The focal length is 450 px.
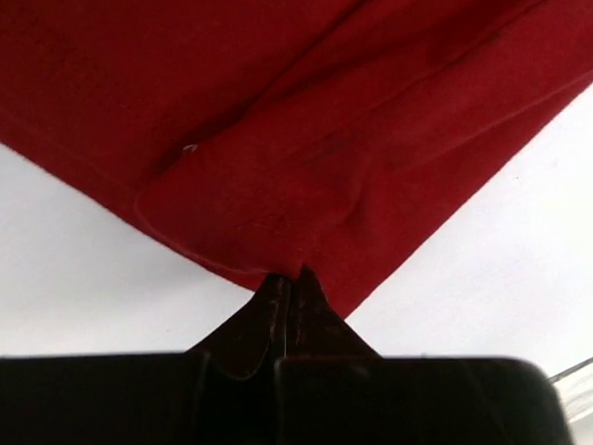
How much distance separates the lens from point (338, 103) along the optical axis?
12.3 centimetres

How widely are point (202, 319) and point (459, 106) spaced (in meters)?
0.122

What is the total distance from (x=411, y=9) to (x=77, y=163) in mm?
100

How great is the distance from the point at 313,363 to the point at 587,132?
17.3 centimetres

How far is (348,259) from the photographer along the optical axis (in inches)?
6.50

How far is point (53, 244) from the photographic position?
0.142 meters

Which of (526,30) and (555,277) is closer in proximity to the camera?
(526,30)

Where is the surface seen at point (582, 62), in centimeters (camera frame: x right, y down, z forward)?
(8.5, -4.8, 12.9)

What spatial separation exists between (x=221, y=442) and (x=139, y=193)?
0.331ft

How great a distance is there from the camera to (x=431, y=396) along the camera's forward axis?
0.031 metres

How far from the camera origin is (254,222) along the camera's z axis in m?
0.143

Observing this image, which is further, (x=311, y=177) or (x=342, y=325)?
(x=311, y=177)

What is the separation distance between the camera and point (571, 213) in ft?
0.617

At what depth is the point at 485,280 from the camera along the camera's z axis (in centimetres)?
20.4

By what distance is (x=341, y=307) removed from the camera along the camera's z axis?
0.590 feet

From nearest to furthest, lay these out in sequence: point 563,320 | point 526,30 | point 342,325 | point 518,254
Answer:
point 342,325 → point 526,30 → point 518,254 → point 563,320

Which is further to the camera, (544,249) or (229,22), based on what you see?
(544,249)

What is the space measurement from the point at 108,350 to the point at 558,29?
0.189 metres

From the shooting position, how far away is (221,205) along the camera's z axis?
137mm

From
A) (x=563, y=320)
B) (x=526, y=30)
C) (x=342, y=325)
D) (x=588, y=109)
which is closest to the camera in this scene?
(x=342, y=325)

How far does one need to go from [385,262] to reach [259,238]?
54 millimetres

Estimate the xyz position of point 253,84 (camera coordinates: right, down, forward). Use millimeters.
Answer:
(-12, -37, 122)

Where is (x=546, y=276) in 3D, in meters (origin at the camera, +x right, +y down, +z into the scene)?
(0.122, 0.026, 0.213)
